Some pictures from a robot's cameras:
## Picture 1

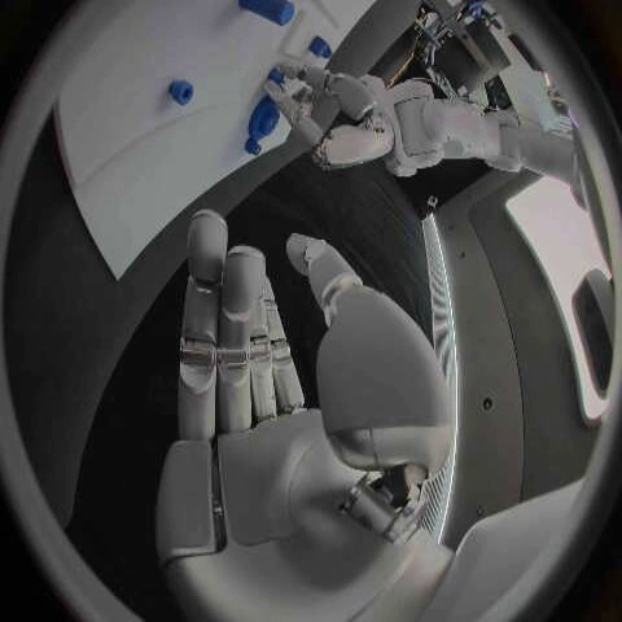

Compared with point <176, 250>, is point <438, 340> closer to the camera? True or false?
false
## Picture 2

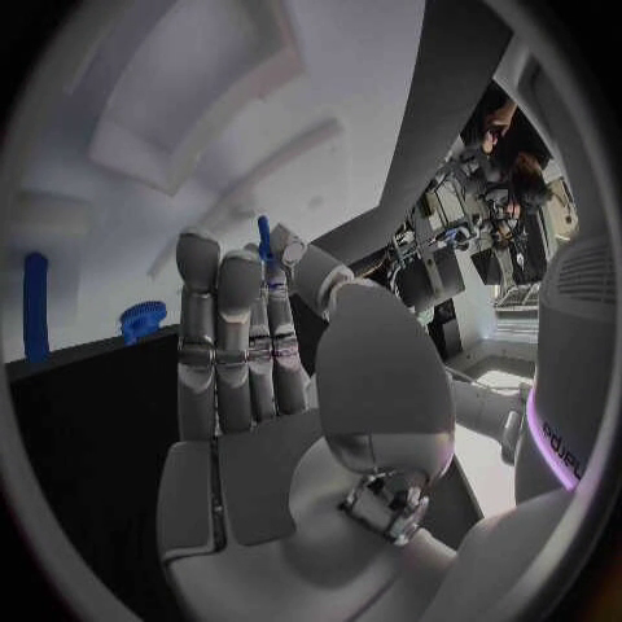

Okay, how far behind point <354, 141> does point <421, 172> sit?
0.08 m
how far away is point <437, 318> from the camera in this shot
3.11 m
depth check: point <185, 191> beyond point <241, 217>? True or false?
false
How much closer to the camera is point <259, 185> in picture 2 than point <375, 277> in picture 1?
1.11 m
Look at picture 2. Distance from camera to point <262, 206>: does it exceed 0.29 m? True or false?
false
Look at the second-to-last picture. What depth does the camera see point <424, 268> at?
1.80 m
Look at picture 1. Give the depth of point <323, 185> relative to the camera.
1.17 m
